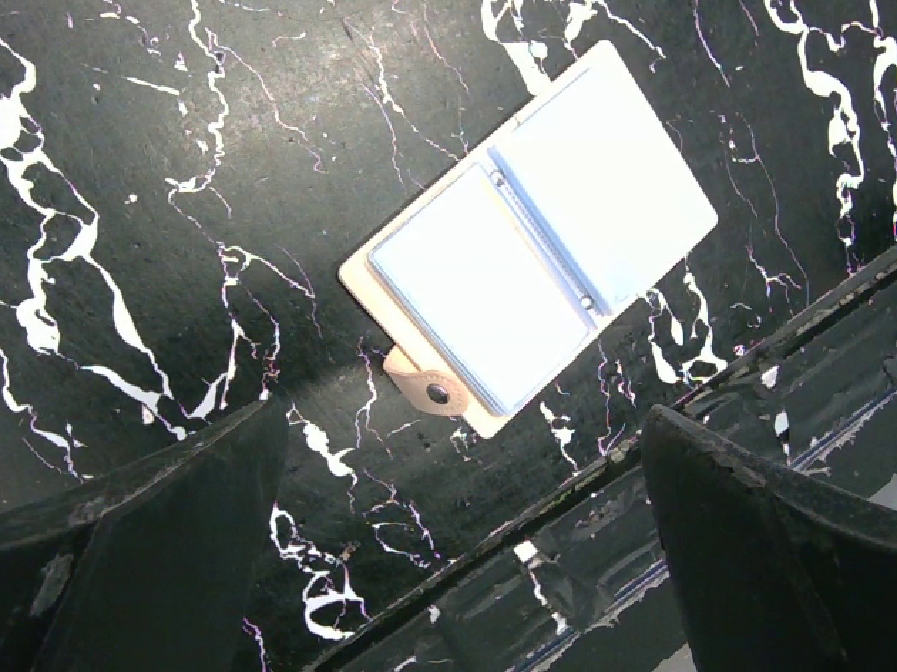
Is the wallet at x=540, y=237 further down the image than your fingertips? No.
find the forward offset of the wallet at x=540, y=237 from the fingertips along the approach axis 5 inches.
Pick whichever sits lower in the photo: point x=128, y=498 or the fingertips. Point x=128, y=498.
